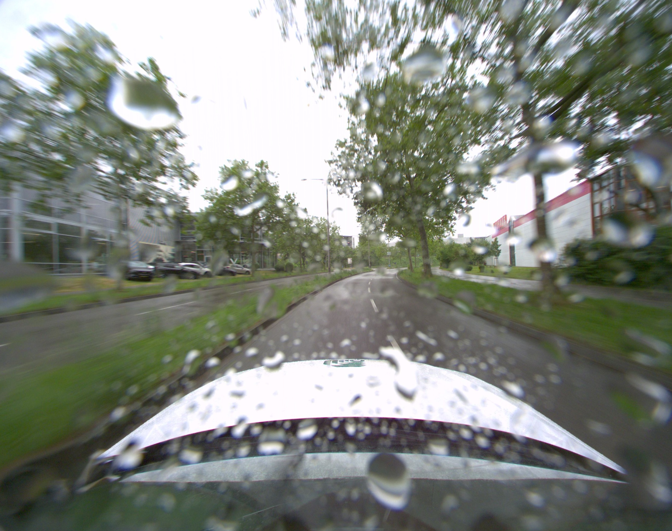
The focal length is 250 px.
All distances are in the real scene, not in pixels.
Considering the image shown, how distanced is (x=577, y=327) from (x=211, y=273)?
32.0 metres

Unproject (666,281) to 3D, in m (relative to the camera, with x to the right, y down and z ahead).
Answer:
(13.18, 0.70, 10.17)

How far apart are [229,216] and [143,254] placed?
14.8m

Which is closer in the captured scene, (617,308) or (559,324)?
(559,324)

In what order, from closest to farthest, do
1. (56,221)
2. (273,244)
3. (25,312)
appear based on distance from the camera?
(25,312), (56,221), (273,244)

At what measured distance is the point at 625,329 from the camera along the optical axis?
177 inches

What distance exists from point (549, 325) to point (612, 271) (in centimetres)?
1125

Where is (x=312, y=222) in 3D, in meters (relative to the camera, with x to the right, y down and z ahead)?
(-4.82, -7.05, 43.04)

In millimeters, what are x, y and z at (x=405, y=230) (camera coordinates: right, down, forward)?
(9532, -4918, 37038)

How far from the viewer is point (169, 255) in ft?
123

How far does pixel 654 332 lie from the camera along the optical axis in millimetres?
4402

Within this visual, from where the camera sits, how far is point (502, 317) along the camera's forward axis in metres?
6.60

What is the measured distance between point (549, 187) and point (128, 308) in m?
14.8

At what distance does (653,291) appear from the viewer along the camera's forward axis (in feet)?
32.0

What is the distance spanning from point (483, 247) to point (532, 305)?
49762 millimetres

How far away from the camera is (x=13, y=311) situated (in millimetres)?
7910

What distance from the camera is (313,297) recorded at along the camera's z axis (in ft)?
38.8

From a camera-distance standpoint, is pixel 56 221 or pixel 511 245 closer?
pixel 56 221

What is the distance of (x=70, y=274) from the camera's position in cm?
2222

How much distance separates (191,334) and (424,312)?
6455mm

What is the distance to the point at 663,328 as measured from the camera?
190 inches

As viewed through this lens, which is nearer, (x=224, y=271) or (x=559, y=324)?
(x=559, y=324)

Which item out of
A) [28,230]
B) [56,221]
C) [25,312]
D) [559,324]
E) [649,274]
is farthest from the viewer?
[56,221]
